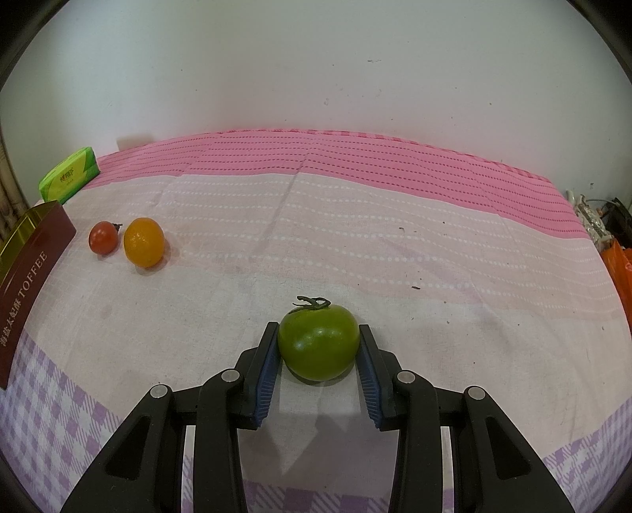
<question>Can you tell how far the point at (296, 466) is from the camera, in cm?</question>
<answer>Estimated at 8.3 cm.</answer>
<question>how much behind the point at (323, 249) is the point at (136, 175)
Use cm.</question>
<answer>Estimated 9.6 cm.</answer>
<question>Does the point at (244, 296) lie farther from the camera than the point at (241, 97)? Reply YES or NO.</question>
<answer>NO.</answer>
